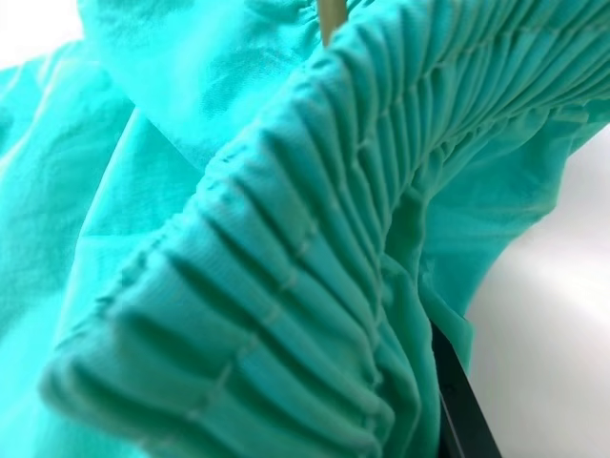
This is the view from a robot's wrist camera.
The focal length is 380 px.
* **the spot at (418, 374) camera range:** 0.063 meters
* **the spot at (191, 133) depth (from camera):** 0.091 meters
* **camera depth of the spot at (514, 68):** 0.065 meters
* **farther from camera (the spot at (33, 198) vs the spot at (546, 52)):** the spot at (33, 198)
